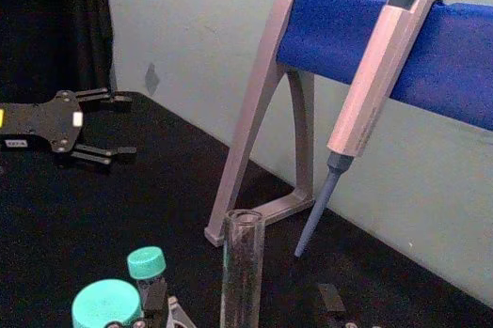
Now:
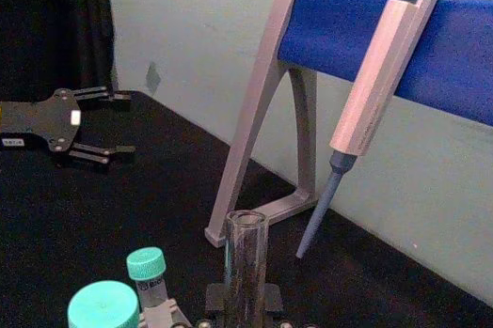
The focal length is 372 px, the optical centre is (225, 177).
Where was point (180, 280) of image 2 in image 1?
[181, 279]
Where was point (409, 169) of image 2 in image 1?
[405, 170]
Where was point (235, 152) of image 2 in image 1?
[235, 153]
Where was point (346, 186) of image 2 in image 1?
[343, 186]
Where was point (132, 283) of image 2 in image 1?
[133, 281]
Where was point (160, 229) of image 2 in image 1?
[161, 229]
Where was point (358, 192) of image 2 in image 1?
[356, 192]
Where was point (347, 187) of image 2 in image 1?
[344, 187]
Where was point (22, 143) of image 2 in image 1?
[25, 144]
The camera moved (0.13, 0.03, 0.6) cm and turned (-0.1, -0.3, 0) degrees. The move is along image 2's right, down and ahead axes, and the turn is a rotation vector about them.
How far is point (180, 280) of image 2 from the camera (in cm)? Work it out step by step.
Same point in image 1: (181, 279)
Lens distortion: small
Corrected for the turn = (181, 279) rotated by (0.1, 0.3, 0) degrees = (183, 278)
Parallax in x = 183 - 180 = 3 px, too small to triangulate
Estimated depth: about 36.9 cm
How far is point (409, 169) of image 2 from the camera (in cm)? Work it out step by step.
Same point in image 1: (405, 170)
Lens distortion: small
Corrected for the turn = (405, 170) rotated by (0.1, 0.3, 0) degrees = (407, 169)
Parallax in x = 407 - 409 = -2 px, too small to triangulate
Estimated depth: about 39.5 cm
